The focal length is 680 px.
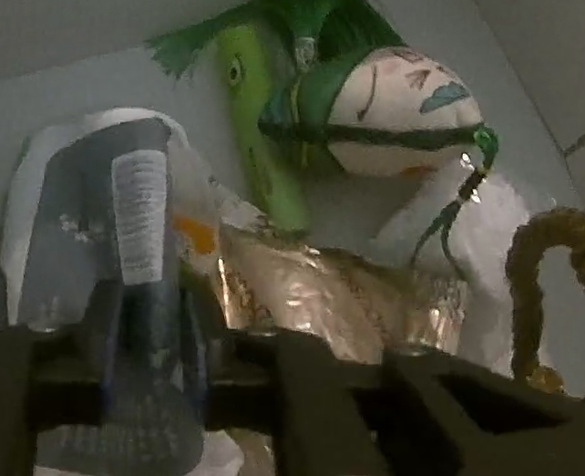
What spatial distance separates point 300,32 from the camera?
246mm

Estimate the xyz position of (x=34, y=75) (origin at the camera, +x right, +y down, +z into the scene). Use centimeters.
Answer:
(-9.5, -6.0, 23.4)

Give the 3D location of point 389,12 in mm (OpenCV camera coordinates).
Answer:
(46, -99, 291)

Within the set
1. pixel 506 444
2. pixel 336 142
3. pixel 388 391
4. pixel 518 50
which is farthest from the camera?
pixel 518 50

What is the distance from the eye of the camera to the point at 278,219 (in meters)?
0.230

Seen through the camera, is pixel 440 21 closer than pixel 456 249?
No

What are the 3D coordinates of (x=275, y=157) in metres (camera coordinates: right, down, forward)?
(-0.006, -0.027, 0.232)

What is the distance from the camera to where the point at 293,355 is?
10.2 centimetres

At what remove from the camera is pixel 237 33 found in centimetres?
24.7

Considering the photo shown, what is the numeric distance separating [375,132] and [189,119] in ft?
0.245

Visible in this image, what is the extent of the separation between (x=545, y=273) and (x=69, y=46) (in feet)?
0.687

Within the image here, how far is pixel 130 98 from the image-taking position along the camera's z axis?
0.242 metres

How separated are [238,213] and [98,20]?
3.33 inches

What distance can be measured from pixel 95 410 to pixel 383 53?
0.160m

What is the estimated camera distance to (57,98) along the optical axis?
23.4 cm

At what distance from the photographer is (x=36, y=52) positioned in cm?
22.4

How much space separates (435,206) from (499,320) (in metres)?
0.048

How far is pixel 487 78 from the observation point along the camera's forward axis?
0.297 meters

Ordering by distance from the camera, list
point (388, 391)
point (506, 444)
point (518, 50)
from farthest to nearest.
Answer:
1. point (518, 50)
2. point (388, 391)
3. point (506, 444)

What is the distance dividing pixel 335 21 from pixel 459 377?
0.189 meters

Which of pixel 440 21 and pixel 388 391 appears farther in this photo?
pixel 440 21

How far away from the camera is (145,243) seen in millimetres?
150
